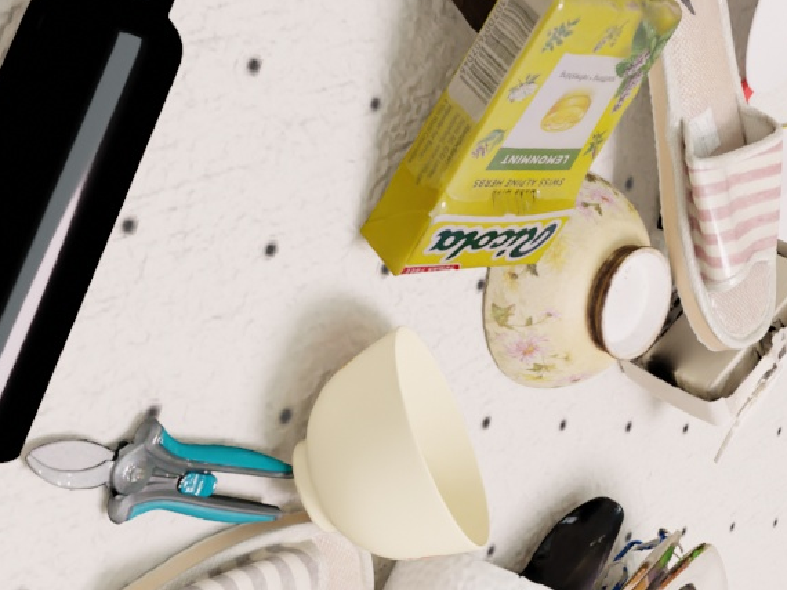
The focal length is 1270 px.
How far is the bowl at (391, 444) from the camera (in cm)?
64.6
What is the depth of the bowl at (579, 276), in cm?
79.0
